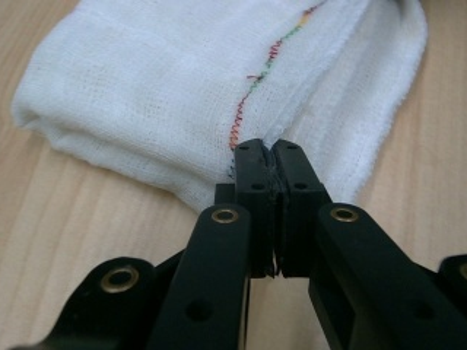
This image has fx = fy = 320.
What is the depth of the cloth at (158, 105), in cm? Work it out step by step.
Physical size ≈ 15.6 cm
Opposite edges: (12, 105), (397, 105)
Size in pixels = 397 - 12 = 385 px
Depth = focal length · physical size / size in pixels = 320 · 15.6 / 385 = 13.0 cm
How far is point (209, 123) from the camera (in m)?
0.11
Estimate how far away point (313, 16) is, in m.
0.13
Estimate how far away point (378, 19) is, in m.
0.15
